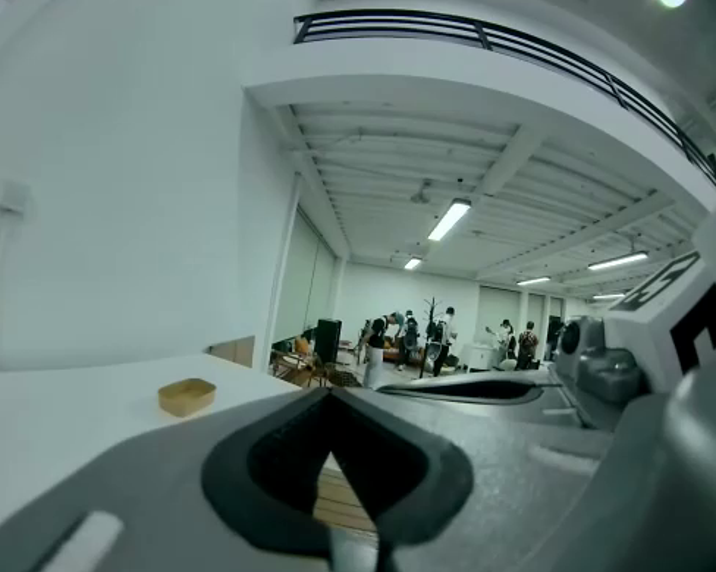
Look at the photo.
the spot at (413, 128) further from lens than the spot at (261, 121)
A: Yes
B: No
A: Yes
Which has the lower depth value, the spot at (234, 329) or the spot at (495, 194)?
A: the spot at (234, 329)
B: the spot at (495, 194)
A: the spot at (234, 329)
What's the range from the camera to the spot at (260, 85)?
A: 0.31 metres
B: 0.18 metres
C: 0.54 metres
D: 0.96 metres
D: 0.96 metres
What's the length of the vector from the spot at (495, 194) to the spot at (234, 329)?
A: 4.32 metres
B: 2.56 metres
B: 2.56 metres
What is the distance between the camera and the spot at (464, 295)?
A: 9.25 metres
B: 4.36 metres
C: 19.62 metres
B: 4.36 metres
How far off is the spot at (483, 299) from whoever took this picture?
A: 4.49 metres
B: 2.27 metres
A: 4.49 metres
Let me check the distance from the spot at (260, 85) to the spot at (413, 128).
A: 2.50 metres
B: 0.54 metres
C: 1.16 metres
C: 1.16 metres
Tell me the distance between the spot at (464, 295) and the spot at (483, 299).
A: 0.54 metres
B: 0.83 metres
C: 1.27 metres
A: 0.54 metres
